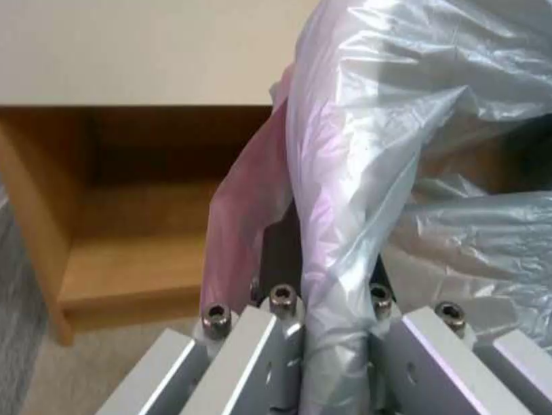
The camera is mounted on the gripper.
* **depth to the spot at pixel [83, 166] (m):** 0.553
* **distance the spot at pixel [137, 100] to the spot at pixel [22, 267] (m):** 0.374
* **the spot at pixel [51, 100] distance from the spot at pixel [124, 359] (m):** 0.282
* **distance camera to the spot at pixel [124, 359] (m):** 0.466
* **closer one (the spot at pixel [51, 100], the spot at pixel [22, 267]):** spot at pixel [51, 100]
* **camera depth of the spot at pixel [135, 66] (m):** 0.310
